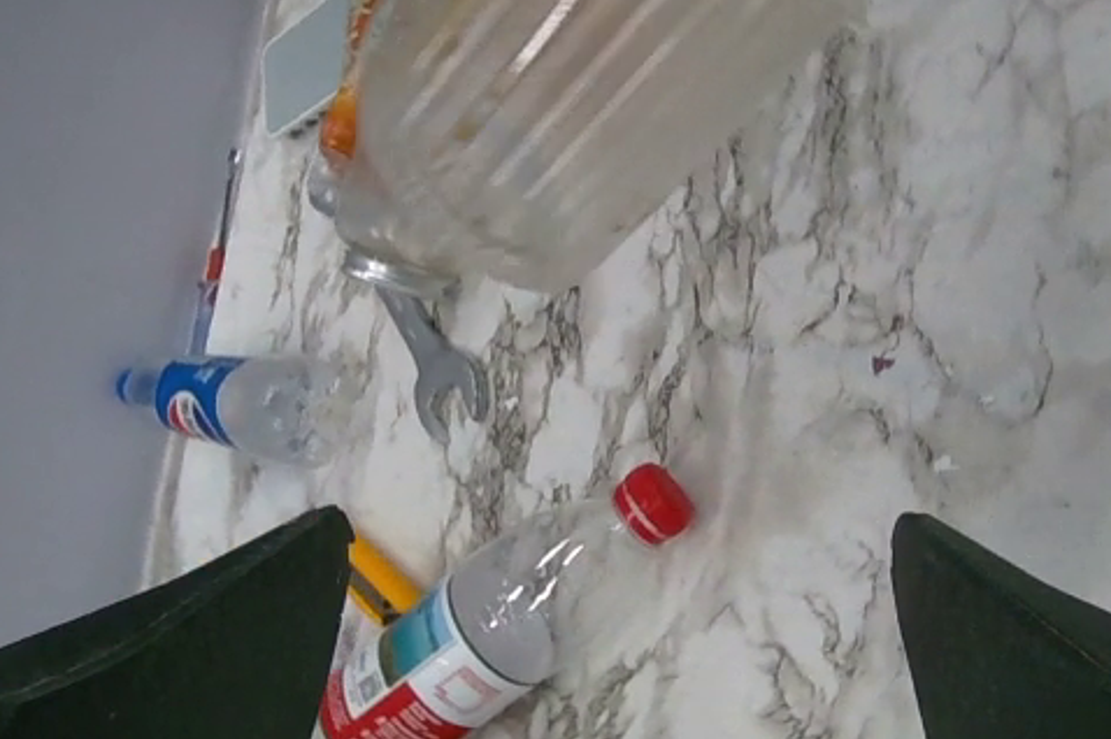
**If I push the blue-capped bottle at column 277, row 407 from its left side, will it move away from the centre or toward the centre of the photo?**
toward the centre

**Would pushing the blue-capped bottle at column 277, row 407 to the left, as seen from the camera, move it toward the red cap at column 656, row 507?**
no

